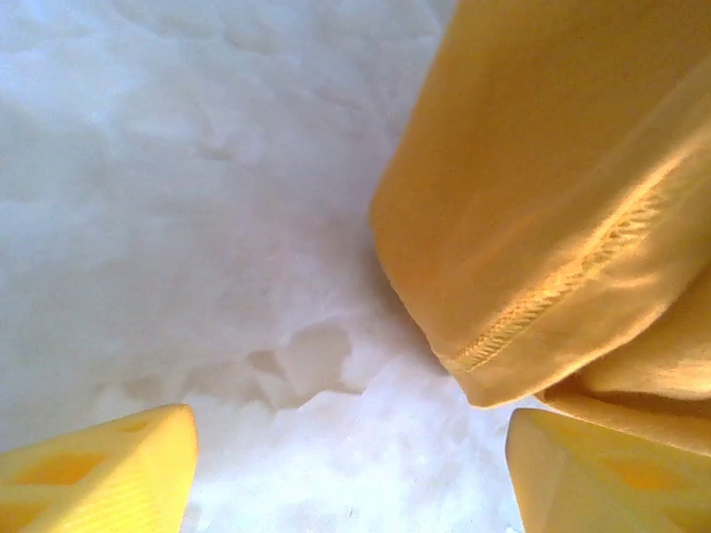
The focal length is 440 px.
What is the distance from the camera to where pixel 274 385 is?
0.142 metres

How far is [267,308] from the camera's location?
0.145 m

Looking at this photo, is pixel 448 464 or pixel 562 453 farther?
pixel 448 464

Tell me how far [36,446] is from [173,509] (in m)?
0.028

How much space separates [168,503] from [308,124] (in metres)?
0.132

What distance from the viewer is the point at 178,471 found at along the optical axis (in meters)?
0.086

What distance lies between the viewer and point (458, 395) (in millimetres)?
187

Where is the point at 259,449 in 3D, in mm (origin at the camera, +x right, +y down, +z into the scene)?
(-28, 56, 136)

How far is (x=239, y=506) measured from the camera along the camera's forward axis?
0.425 feet

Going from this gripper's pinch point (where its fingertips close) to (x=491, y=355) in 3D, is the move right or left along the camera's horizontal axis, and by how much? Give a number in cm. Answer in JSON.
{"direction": "right", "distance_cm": 3.6}

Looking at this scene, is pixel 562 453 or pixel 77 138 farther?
pixel 77 138

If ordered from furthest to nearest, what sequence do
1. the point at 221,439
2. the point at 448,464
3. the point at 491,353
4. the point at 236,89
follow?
the point at 448,464 > the point at 236,89 > the point at 221,439 > the point at 491,353

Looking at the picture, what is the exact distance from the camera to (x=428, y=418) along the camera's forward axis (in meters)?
0.176

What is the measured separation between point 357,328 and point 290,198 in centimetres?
5.4

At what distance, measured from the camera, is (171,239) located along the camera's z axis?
131 millimetres

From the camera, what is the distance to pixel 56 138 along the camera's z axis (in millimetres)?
118

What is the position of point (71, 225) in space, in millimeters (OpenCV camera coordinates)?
(-75, -12, 117)

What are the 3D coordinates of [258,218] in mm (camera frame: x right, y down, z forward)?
(-30, -18, 148)

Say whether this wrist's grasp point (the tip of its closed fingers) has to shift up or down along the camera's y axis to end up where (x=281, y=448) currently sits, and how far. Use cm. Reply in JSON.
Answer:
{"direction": "down", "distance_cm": 2.3}

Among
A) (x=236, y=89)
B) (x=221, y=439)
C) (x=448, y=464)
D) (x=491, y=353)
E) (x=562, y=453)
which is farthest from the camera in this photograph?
(x=448, y=464)

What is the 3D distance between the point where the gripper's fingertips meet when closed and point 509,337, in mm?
43

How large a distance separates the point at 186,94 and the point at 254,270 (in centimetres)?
6.1

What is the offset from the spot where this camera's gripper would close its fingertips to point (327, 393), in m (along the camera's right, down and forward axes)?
(-0.008, 0.009, 0.059)

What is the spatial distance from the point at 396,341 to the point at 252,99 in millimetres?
105

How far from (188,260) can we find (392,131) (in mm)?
106

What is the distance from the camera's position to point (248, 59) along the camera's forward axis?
0.156 meters

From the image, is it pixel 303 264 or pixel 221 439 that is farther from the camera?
pixel 303 264
